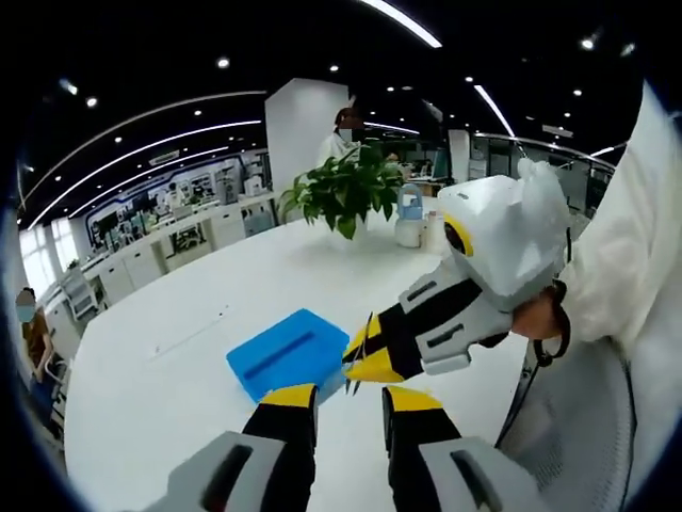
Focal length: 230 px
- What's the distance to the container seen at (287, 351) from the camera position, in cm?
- ~36.7 cm
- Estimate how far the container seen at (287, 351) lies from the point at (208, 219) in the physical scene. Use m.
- ~2.433 m
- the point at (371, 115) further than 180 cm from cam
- Yes
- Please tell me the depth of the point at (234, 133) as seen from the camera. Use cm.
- ~390.0 cm
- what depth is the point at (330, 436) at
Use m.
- ~0.233 m
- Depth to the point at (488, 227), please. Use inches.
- ~3.6 in
